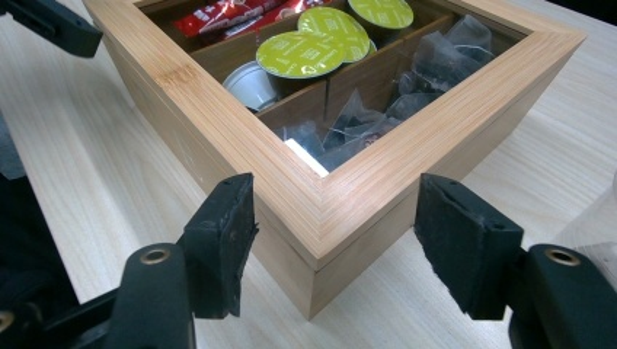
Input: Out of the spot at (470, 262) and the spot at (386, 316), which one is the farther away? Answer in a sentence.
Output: In this photo, of the spot at (470, 262) and the spot at (386, 316), the more distant one is the spot at (386, 316).
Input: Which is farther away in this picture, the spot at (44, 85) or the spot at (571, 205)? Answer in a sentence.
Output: Seen from the camera, of the spot at (44, 85) and the spot at (571, 205) the further one is the spot at (44, 85).
